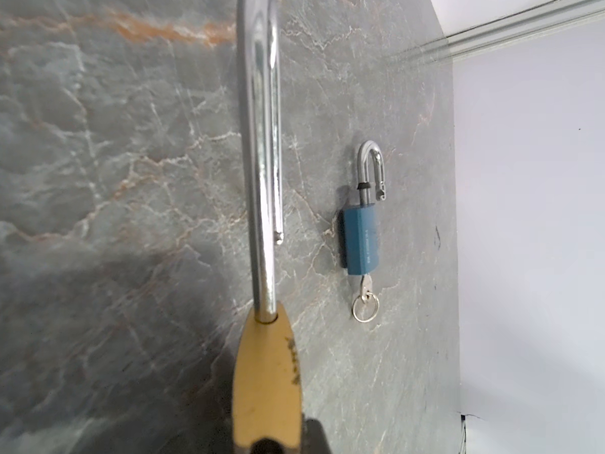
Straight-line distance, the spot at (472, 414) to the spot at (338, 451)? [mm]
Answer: 724 millimeters
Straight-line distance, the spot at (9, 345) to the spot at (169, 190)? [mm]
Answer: 51 millimeters
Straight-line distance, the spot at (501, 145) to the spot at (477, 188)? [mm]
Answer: 80 millimeters
